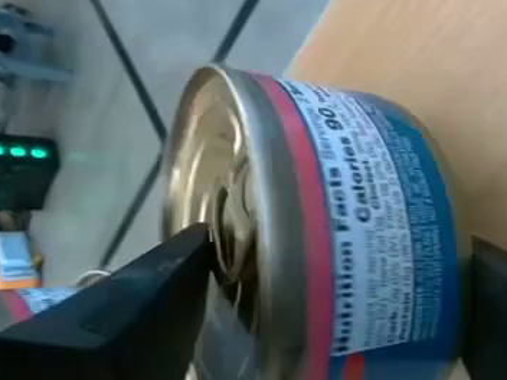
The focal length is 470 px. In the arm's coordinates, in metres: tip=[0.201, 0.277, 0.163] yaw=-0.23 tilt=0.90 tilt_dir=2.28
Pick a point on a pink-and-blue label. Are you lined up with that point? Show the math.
Pink-and-blue label: pixel (344, 239)
Spot straight below the gripper: (319, 252)
Offset right in the image ≈ 0.023 m
Offset up in the image ≈ 0.003 m
Image right, in the arm's axes = (cos(yaw), sin(yaw)) = (cos(-0.23), sin(-0.23)) = (0.974, -0.228)
Image up, in the arm's axes = (-sin(yaw), cos(yaw)) = (0.228, 0.974)
Move = offset right · image right + offset up · image up = 0.023 · (0.974, -0.228) + 0.003 · (0.228, 0.974) = (0.023, -0.002) m
Target = tip + move = (0.201, 0.277) + (0.023, -0.002) = (0.224, 0.275) m
Length of the move = √(0.023² + (-0.002)²) = 0.023 m
Lined up (within 0.02 m)? 0.023 ≥ 0.02, so no
